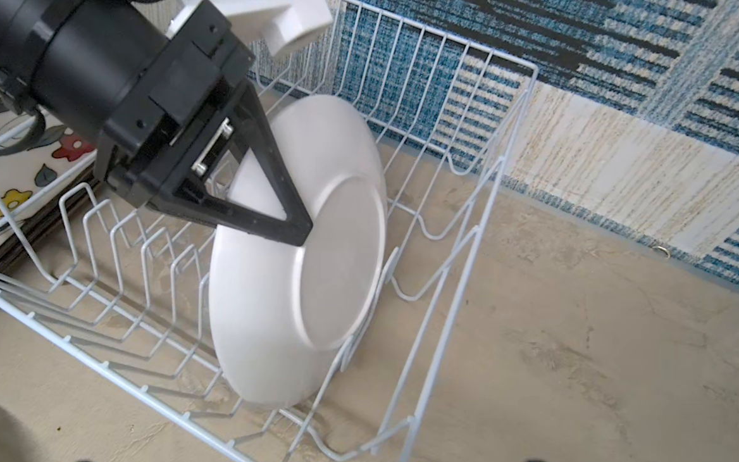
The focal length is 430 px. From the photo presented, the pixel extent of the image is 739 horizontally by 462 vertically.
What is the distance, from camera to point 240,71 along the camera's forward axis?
17.8 cm

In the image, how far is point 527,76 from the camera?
491mm

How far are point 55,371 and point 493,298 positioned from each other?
0.39 meters

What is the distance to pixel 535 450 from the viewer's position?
0.35 m

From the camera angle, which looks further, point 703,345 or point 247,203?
point 703,345

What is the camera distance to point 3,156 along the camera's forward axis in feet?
1.21

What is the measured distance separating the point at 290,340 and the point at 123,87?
0.16 metres

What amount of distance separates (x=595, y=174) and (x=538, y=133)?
0.253 ft

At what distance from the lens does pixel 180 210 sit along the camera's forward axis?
190 mm

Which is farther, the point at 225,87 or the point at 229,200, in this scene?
the point at 229,200

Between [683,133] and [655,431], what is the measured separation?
0.27 meters

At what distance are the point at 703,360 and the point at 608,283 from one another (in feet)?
0.32

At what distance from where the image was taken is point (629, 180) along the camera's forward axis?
0.52 metres

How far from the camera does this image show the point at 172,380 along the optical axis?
31.4 cm

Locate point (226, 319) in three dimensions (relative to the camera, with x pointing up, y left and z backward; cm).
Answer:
(-4.4, 7.6, -21.6)

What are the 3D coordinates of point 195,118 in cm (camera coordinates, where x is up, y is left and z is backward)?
(4.7, 7.9, -18.6)

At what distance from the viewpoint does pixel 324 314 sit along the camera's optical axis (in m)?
0.28

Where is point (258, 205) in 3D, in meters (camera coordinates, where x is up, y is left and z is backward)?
(0.013, 0.061, -0.223)

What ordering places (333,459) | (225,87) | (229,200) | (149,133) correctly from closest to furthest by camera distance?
1. (149,133)
2. (225,87)
3. (229,200)
4. (333,459)

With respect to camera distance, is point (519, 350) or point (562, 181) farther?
point (562, 181)

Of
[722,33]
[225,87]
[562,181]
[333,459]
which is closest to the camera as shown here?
[225,87]

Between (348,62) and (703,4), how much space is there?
0.34 m

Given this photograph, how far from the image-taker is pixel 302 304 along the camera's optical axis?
0.831 feet
